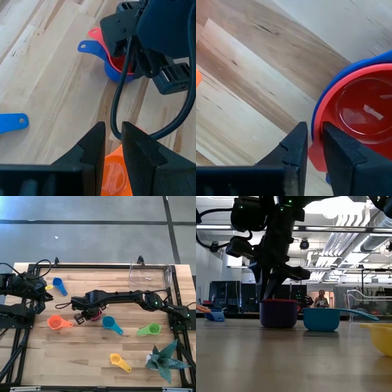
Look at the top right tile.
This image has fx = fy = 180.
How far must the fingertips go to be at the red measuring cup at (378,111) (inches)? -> Close to 2.2 inches.
